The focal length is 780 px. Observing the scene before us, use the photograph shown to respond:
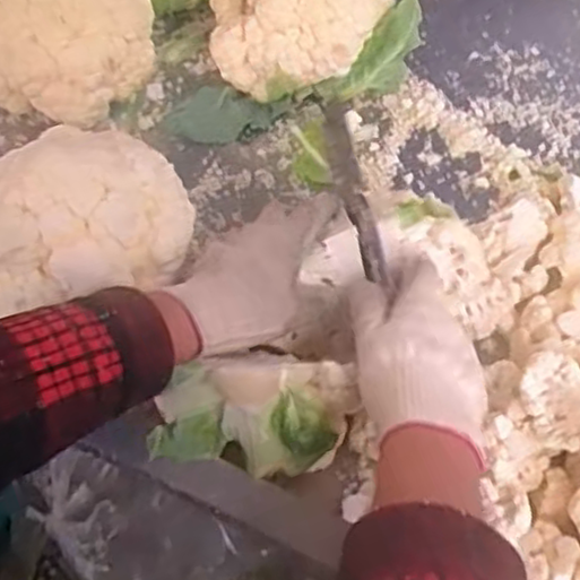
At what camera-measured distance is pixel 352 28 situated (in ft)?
2.366

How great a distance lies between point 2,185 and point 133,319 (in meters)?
0.167

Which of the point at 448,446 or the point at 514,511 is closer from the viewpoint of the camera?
the point at 448,446

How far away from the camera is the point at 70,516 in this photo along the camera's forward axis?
28.55 inches

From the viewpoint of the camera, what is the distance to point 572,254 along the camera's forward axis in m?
0.665

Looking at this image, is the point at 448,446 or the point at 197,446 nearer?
the point at 448,446

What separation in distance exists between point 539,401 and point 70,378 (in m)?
0.336

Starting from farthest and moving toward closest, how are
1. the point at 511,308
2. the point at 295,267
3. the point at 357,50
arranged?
the point at 357,50 > the point at 511,308 > the point at 295,267

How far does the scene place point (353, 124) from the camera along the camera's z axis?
777 millimetres

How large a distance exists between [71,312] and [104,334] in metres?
0.025

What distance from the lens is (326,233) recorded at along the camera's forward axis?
1.996ft

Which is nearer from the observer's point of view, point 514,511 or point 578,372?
point 514,511

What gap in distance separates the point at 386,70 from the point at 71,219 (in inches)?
13.94

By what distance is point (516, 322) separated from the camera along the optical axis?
659 millimetres

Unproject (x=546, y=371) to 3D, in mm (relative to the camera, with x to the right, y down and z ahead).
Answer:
(191, 60, 589)

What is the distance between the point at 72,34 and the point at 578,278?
488mm

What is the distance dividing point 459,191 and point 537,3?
0.310 meters

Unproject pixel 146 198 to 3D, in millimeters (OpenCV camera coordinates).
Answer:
(-109, -70, 593)

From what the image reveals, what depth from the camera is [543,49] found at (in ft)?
2.799

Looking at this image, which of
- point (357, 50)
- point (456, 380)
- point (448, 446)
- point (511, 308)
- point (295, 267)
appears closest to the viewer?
point (448, 446)

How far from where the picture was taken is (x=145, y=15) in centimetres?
73.4

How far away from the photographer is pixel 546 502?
583 millimetres

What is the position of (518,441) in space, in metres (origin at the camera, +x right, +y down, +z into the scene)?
(0.169, 0.111, 0.590)
